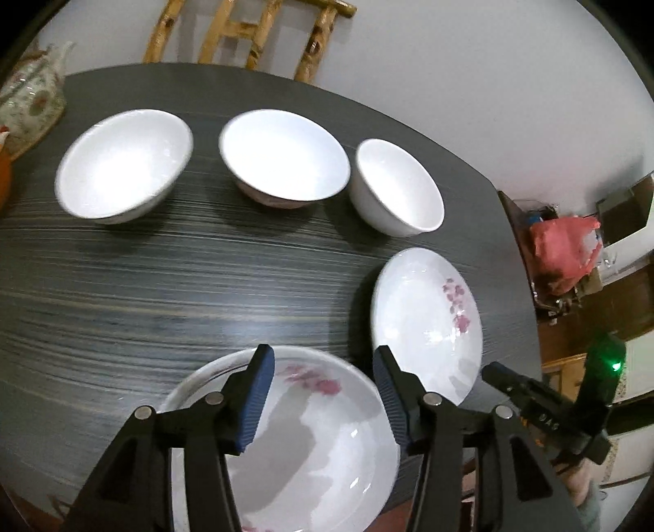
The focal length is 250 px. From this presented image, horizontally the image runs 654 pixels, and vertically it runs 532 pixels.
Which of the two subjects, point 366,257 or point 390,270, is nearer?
point 390,270

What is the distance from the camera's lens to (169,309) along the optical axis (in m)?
0.16

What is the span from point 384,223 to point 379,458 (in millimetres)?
210

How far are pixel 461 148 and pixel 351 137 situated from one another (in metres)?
0.59

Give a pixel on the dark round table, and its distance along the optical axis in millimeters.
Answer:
(164,287), 160 millimeters

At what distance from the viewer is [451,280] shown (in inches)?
10.80

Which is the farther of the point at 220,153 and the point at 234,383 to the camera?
the point at 220,153

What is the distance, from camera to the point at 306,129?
218 millimetres

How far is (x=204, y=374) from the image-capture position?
0.435ft

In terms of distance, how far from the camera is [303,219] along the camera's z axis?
0.23m

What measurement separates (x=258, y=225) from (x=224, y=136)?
0.08 m

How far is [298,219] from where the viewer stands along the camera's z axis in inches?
9.11

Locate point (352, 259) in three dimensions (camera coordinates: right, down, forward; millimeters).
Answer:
(29, -21, 244)

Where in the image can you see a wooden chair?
(248, 37)

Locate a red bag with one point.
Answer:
(567, 249)

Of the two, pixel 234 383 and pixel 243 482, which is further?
pixel 243 482

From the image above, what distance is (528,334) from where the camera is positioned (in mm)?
408

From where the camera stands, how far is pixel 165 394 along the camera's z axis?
5.39 inches

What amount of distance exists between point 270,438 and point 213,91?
0.39 meters

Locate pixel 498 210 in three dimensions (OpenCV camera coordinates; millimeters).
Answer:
(457, -182, 518)
